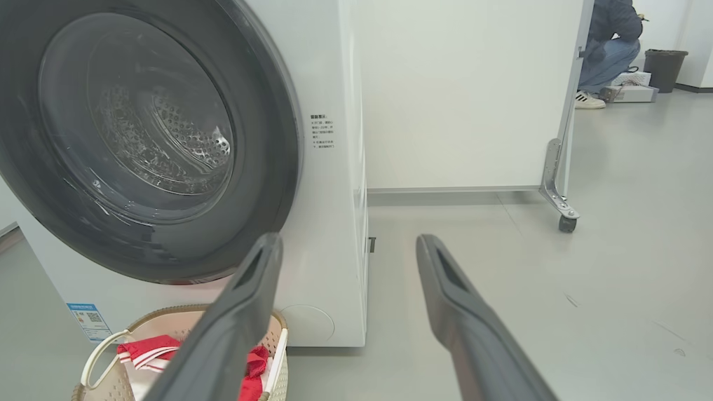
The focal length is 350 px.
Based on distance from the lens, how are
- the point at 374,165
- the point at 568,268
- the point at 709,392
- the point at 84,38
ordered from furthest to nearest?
1. the point at 374,165
2. the point at 568,268
3. the point at 709,392
4. the point at 84,38

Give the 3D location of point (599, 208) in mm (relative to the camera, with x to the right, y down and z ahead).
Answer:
(674, 23, 999)

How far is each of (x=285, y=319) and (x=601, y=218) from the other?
0.88 meters

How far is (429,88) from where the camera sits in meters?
0.90

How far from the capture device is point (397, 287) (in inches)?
28.90

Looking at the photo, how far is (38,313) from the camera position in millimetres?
700

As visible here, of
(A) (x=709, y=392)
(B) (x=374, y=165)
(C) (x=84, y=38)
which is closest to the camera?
(C) (x=84, y=38)

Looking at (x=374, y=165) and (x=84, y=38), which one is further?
(x=374, y=165)

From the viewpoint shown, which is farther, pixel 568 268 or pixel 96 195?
pixel 568 268

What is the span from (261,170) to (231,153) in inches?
1.91

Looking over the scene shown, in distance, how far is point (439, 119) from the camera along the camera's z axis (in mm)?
935

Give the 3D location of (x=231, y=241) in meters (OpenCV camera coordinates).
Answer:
(-0.159, 0.051, 0.425)

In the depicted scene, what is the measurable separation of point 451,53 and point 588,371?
2.324ft

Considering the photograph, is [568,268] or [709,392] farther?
[568,268]

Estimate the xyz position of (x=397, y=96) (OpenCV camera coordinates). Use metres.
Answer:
(0.103, -0.269, 0.913)

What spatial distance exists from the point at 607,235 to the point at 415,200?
495mm

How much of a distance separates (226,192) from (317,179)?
11.4cm

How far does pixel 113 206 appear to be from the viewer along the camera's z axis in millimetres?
440

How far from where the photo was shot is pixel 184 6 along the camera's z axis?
31.6 centimetres

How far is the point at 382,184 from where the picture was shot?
3.388ft

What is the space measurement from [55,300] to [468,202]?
1108 mm

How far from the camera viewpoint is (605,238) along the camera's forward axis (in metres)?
0.86

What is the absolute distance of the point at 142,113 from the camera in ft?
1.33
